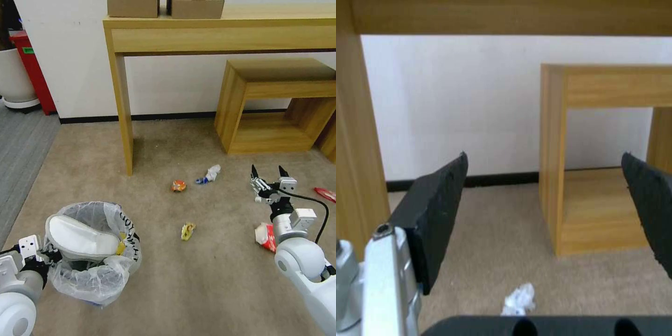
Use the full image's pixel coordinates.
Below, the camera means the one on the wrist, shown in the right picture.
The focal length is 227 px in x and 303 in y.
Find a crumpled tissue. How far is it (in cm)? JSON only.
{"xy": [519, 299], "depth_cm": 57.3}
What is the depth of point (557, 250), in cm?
75.8
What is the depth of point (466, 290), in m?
0.660
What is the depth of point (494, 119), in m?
1.099
